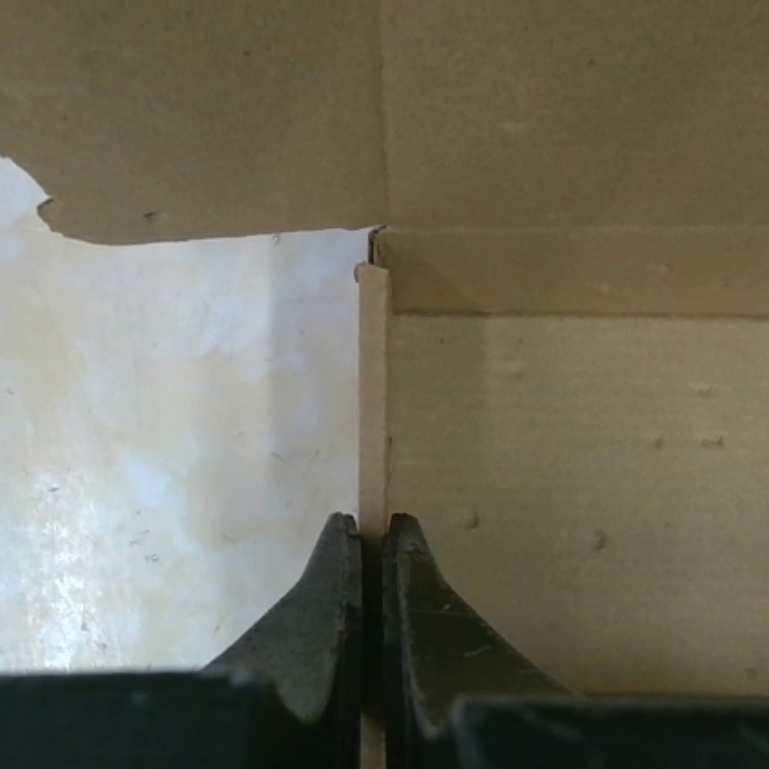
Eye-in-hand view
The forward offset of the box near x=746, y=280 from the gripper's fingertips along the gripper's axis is 3.9 cm.
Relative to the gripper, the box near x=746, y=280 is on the right.
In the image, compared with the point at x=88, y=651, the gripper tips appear higher.
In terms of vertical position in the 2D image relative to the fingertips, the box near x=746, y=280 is further up.
